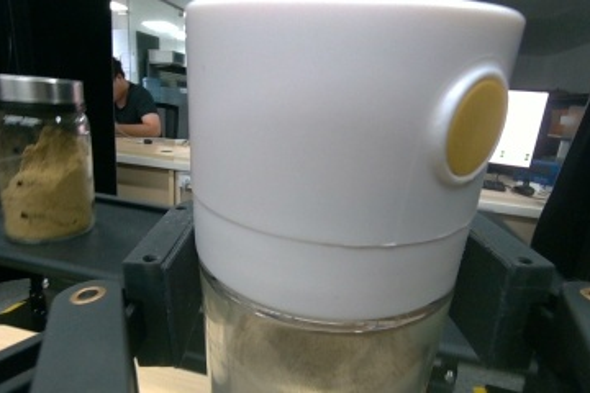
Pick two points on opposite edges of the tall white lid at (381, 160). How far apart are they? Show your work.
True size ≈ 5.3 cm
Edge pixels: (192, 160), (487, 160)
Size in the image = 487 − 192 = 295 px
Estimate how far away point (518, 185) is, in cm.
148.7
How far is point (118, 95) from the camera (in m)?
2.266
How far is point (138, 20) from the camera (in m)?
4.555
